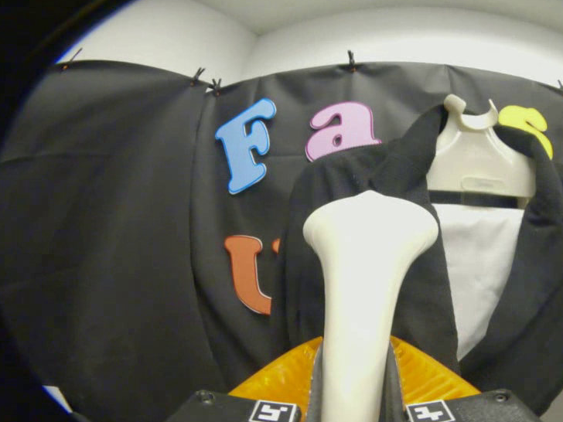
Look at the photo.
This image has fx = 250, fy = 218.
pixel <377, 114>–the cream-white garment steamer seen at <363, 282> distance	72.1 cm.
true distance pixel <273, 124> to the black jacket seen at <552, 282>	86.8 cm.
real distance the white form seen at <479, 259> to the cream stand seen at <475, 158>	11.9 cm.
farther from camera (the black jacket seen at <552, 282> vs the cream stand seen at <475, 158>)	The cream stand.
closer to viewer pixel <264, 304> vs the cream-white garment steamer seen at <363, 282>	The cream-white garment steamer seen at <363, 282>.
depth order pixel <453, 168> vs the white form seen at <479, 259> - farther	Pixel <453, 168>.
